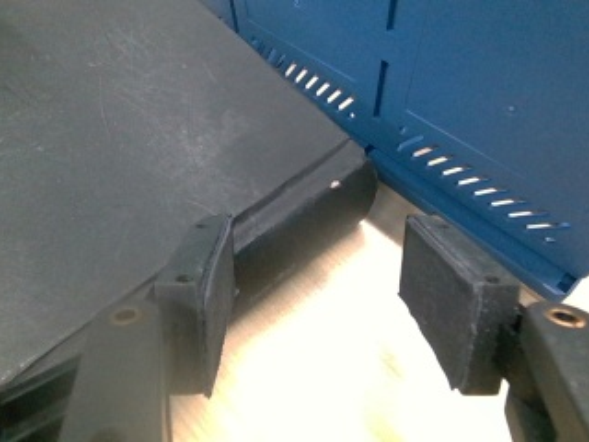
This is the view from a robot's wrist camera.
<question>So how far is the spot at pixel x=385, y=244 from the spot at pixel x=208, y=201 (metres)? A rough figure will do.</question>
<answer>0.07 metres</answer>
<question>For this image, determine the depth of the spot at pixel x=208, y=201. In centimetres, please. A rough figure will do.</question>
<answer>10 centimetres</answer>
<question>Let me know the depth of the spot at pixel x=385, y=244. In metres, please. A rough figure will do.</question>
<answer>0.15 metres</answer>
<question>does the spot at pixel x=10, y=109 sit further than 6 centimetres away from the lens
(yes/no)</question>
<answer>Yes</answer>
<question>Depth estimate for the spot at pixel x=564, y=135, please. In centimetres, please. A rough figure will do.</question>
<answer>10 centimetres</answer>
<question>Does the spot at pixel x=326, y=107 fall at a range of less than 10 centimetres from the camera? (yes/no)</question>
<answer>No</answer>
